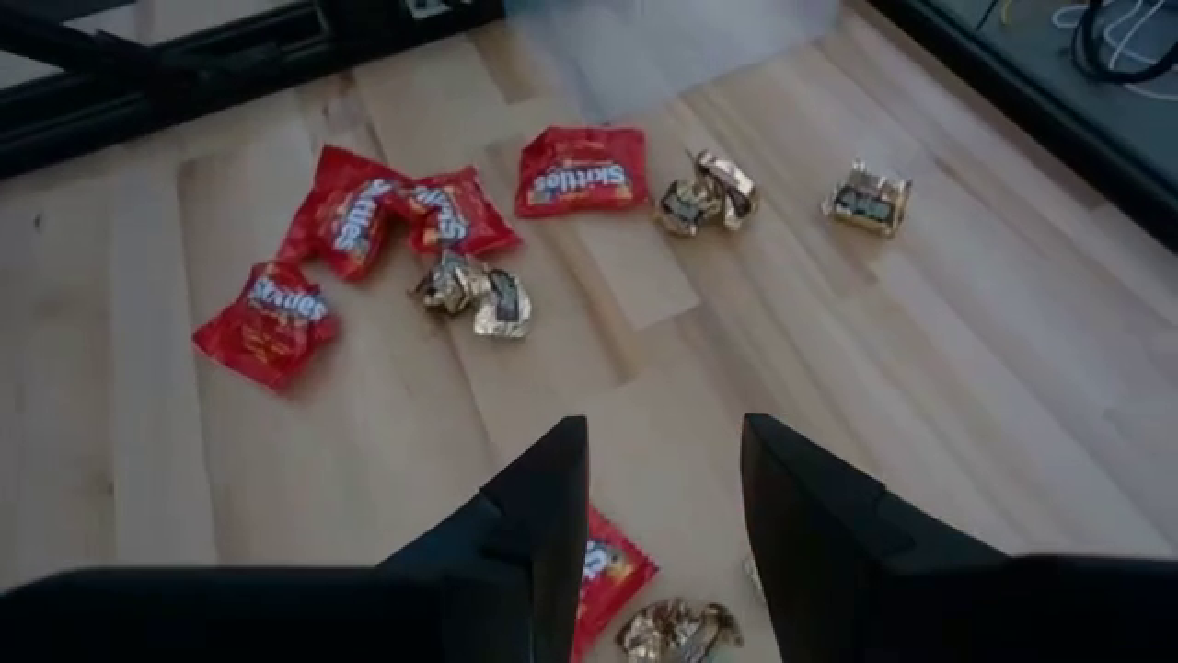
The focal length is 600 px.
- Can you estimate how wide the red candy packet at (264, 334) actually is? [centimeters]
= 6.2
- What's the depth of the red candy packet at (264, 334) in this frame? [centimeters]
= 32.7
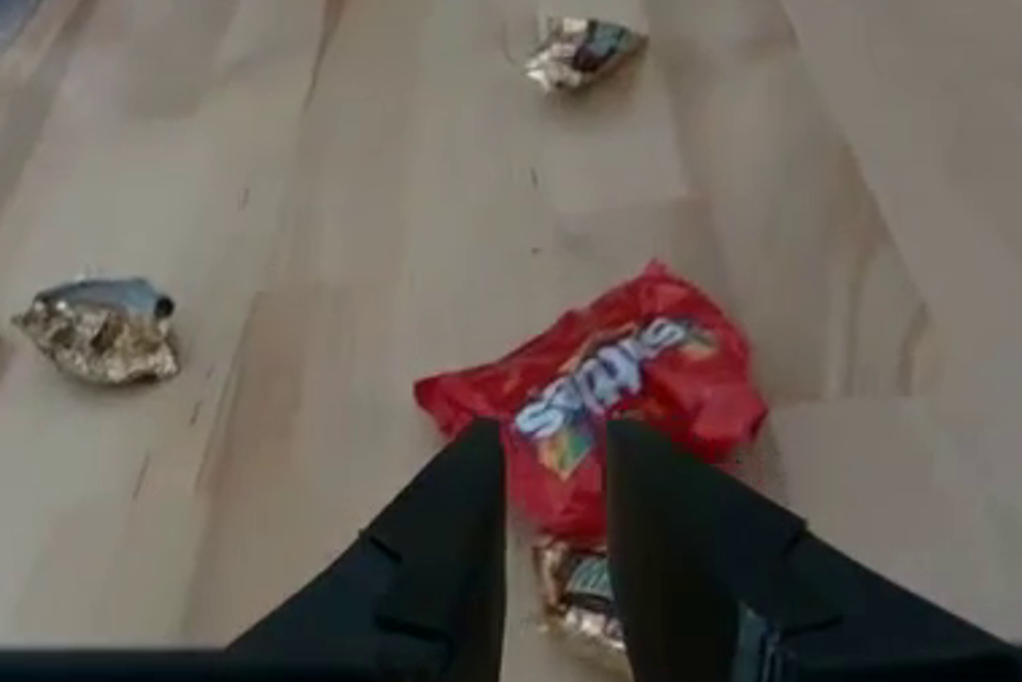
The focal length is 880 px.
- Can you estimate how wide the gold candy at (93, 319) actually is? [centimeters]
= 4.1
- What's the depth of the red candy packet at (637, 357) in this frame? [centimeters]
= 19.8
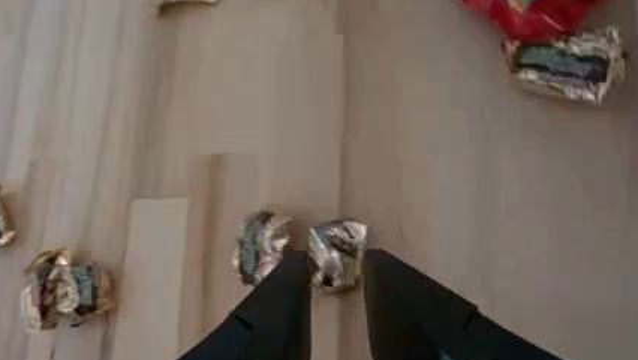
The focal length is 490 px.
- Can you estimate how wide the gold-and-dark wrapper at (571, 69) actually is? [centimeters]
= 2.8
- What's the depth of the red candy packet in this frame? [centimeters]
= 21.9
